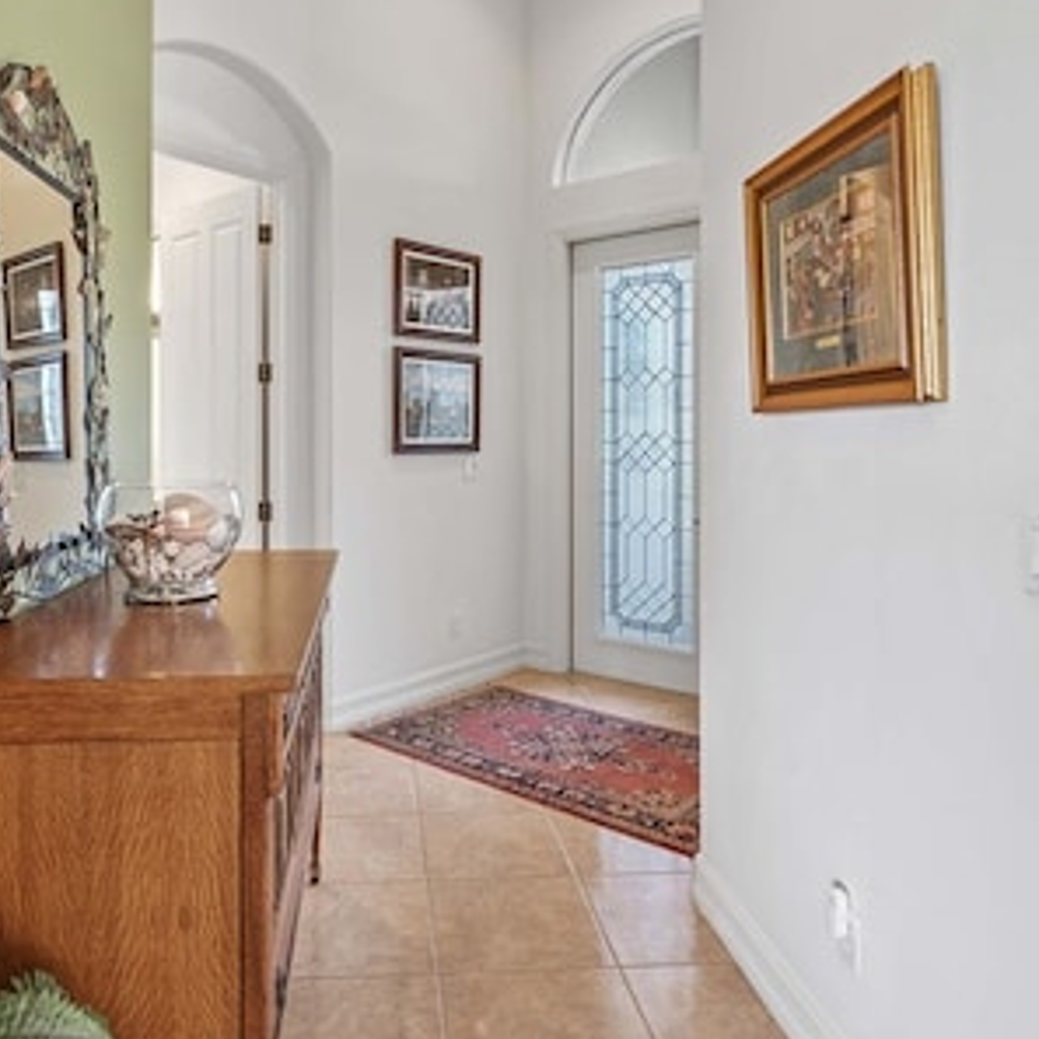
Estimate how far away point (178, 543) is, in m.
1.718
